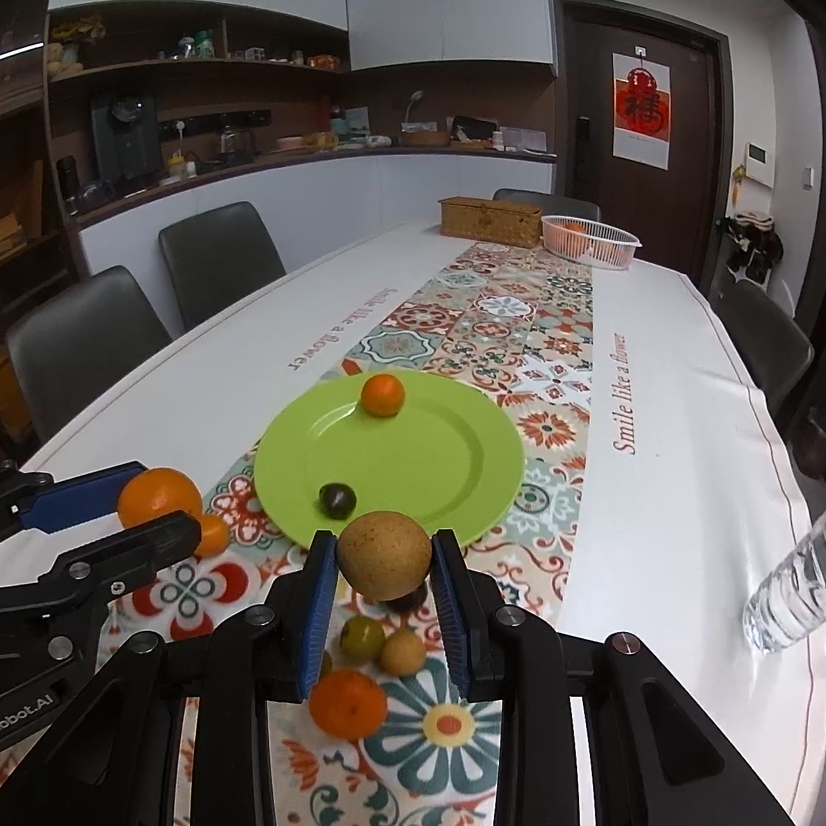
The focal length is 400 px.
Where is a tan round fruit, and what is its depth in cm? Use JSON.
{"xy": [383, 553], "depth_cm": 10.7}
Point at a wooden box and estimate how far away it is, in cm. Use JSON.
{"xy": [511, 223], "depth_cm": 85.3}
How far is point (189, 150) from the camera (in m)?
1.18
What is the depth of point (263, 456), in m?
0.32
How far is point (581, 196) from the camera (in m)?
1.75
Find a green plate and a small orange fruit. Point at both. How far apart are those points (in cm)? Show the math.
Green plate: pixel (443, 463), depth: about 32.7 cm
Small orange fruit: pixel (383, 394), depth: about 35.5 cm
Difference in the image plane: about 7.8 cm
Depth difference = 35.5 - 32.7 = 2.8 cm
Total distance = sqrt(difference in the image plane^2 + depth difference^2) = sqrt(7.8^2 + 2.8^2) = 8.3 cm
